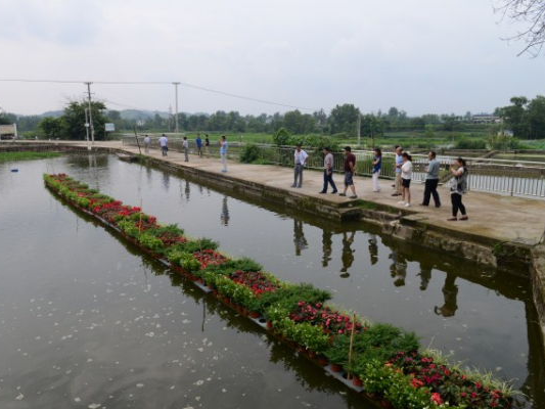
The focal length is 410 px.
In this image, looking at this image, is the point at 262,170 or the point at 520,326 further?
the point at 262,170

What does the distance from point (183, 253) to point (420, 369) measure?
5.08 meters

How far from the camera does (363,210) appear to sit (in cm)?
1170

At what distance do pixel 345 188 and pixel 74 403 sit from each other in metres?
9.69

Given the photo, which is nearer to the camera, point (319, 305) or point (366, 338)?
point (366, 338)

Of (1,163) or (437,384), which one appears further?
(1,163)

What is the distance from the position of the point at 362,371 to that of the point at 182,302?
354 centimetres

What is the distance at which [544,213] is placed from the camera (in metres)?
9.92

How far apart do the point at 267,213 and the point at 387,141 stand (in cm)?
4990

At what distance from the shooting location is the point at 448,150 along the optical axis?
121ft

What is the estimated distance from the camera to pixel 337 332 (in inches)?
206

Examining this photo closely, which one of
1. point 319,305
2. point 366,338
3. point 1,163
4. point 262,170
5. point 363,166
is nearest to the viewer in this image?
point 366,338

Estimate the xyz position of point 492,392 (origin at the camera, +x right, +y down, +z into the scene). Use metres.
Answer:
(2.13, 1.82, 4.02)

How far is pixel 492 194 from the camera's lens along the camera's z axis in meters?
12.3

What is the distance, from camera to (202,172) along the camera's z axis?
2012 centimetres

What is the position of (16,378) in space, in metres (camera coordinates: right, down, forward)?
(-3.12, 2.13, 4.90)

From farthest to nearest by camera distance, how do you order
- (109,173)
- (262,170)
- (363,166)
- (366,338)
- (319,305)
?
1. (109,173)
2. (262,170)
3. (363,166)
4. (319,305)
5. (366,338)

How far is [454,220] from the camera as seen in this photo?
9.50 meters

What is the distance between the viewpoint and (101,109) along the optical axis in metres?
51.0

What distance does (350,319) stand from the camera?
18.1ft

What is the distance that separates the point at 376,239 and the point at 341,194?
9.61 ft

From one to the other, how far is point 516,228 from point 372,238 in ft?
10.1

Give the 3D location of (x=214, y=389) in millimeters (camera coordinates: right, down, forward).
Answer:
(-676, 2136, 4706)
